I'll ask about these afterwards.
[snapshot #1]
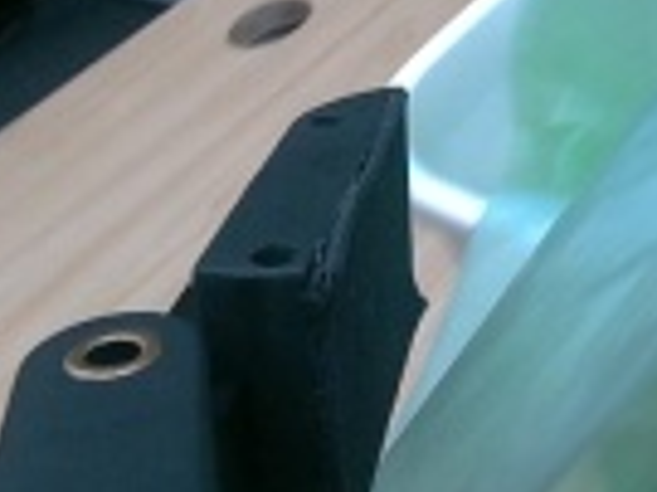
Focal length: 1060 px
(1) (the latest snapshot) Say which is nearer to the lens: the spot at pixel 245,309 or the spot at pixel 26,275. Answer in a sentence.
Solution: Comparing how far the spot at pixel 245,309 and the spot at pixel 26,275 are from the camera, the nearer is the spot at pixel 245,309.
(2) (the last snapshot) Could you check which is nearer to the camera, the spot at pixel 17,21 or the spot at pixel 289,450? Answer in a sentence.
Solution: Looking at the spot at pixel 17,21 and the spot at pixel 289,450, what sits nearer the lens is the spot at pixel 289,450.
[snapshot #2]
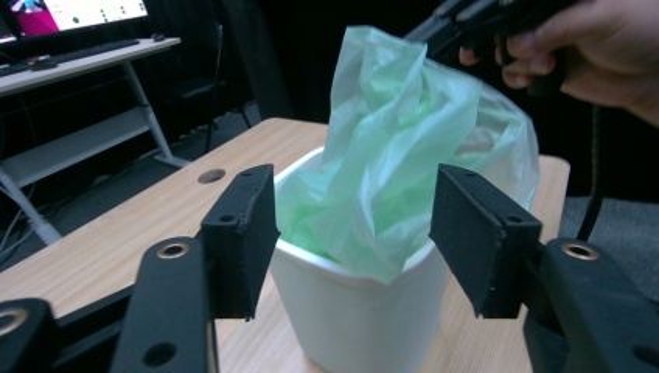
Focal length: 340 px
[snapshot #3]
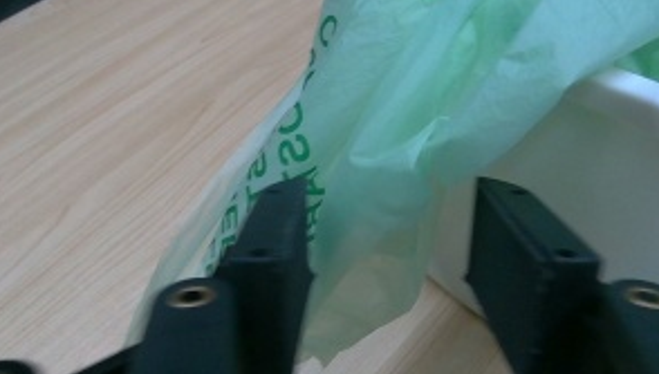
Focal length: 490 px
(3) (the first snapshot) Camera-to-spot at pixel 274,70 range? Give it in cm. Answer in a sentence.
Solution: The distance from the camera to the spot at pixel 274,70 comes out to 55.6cm.
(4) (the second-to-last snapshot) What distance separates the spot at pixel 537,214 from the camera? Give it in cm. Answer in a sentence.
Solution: Measured from the camera, the spot at pixel 537,214 is 39.9cm away.
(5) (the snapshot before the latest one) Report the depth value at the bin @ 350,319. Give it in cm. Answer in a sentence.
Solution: The distance between the lens and the bin @ 350,319 is 19.6cm.
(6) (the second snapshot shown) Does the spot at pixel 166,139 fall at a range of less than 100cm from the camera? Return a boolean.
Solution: false
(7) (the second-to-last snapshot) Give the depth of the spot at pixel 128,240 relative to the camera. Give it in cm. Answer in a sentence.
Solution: The spot at pixel 128,240 lies at roughly 47.1cm from the camera.
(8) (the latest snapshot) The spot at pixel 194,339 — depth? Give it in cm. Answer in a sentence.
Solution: The z-distance from the camera to the spot at pixel 194,339 is 6.4cm.
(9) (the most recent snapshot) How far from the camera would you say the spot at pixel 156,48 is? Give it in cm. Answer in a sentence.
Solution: The distance from the camera to the spot at pixel 156,48 is 39.3cm.
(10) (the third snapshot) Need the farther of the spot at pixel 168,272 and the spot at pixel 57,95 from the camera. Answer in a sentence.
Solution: As for the spot at pixel 168,272 and the spot at pixel 57,95, the farther away is the spot at pixel 57,95.
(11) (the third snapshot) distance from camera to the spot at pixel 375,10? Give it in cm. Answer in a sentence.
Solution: The spot at pixel 375,10 appears at a camera distance of 12.0cm.
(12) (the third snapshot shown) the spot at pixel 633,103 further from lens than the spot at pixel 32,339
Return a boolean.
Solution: false
